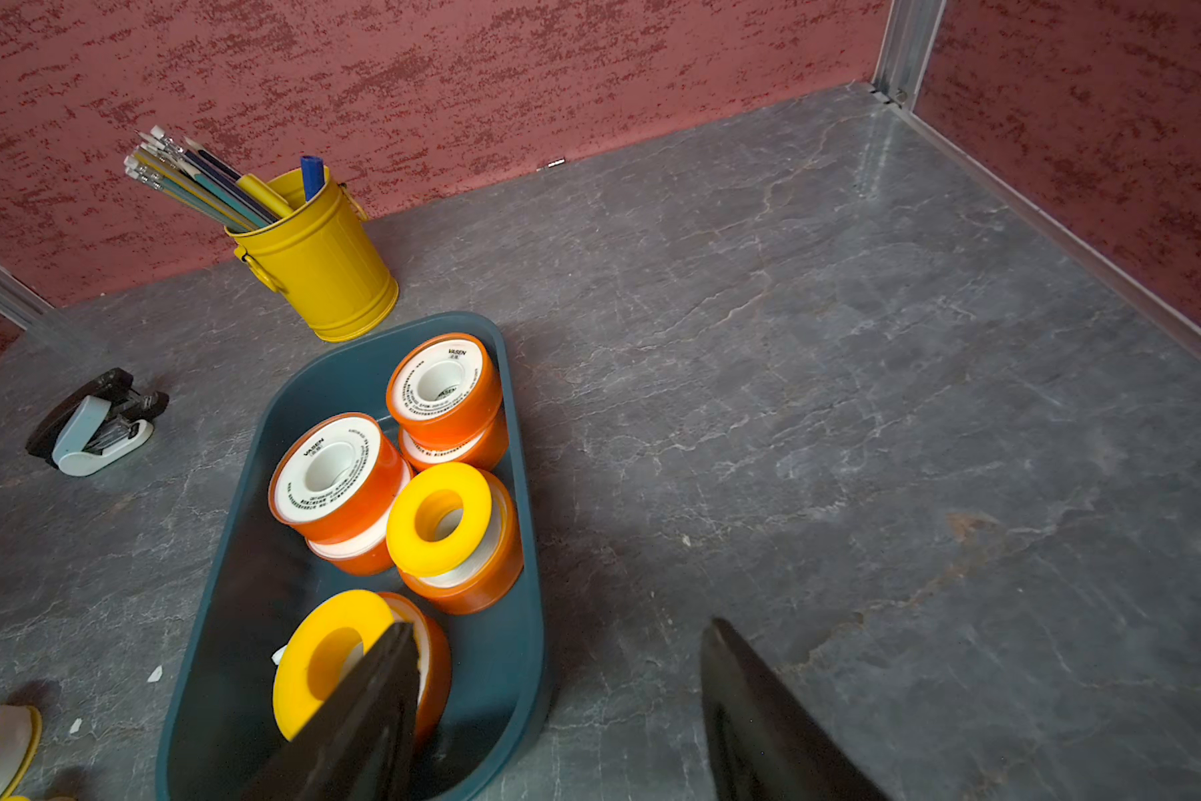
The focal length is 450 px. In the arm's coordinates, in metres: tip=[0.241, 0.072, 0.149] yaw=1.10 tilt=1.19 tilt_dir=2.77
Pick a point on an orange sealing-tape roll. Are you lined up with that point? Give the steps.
Orange sealing-tape roll: pixel (464, 393)
Going straight down, the gripper lands at: (635, 732)
Gap right in the picture ≈ -0.078 m
Gap up in the picture ≈ 0.154 m
Picture right, in the arm's axes = (cos(yaw), sin(yaw)) = (cos(1.10), sin(1.10)) = (0.454, 0.891)
Picture up, in the arm's axes = (-sin(yaw), cos(yaw)) = (-0.891, 0.454)
Move = gap right × picture right + gap up × picture up = -0.078 × (0.454, 0.891) + 0.154 × (-0.891, 0.454) = (-0.173, 0.000) m
New position = tip + move = (0.241, 0.072) + (-0.173, 0.000) = (0.068, 0.072) m
Distance to move = √((-0.173)² + 0.000²) = 0.173 m
Lined up (within 0.02 m)? 0.173 ≥ 0.02, so no
